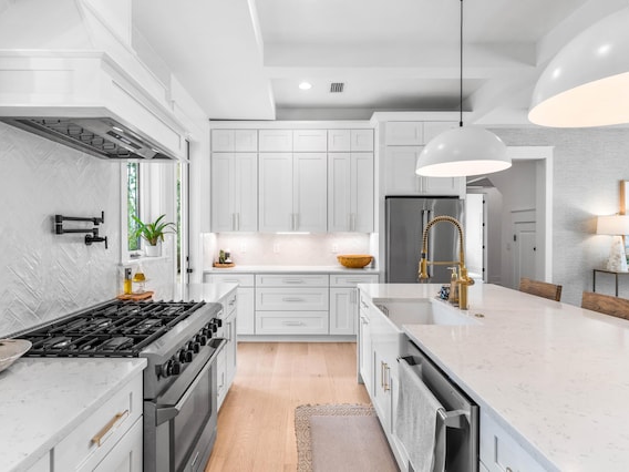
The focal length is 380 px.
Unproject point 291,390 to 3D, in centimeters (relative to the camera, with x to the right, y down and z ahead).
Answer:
(-19, 129, 319)

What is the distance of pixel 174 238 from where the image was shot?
11.8 feet

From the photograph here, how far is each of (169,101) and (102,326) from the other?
7.64 feet

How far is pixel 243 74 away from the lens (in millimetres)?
3375

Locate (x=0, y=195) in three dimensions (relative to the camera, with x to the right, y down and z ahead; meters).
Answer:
(-1.25, -0.16, 1.48)

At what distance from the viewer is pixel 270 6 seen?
2.81 m

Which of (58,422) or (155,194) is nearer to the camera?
(58,422)

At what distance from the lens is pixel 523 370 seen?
1202 millimetres

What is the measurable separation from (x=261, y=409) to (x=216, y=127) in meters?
3.29

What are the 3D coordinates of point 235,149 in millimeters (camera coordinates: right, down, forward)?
(-983, -1074, 4686)

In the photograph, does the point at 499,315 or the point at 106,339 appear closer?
the point at 106,339

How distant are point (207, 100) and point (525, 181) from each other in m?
5.20

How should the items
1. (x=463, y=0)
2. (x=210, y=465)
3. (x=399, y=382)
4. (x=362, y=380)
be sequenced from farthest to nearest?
(x=362, y=380)
(x=463, y=0)
(x=210, y=465)
(x=399, y=382)

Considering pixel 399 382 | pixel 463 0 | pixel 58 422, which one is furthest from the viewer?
pixel 463 0

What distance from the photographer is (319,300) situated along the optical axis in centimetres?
457

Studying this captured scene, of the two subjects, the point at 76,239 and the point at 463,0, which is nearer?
the point at 76,239

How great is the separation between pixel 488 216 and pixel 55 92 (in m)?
7.67

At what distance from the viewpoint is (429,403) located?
52.6 inches

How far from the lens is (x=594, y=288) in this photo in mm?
5120

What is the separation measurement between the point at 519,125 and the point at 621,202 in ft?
5.48

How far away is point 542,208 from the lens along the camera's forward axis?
17.3 feet

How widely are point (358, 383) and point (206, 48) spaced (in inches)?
118

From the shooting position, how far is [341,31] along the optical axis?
3.21 meters
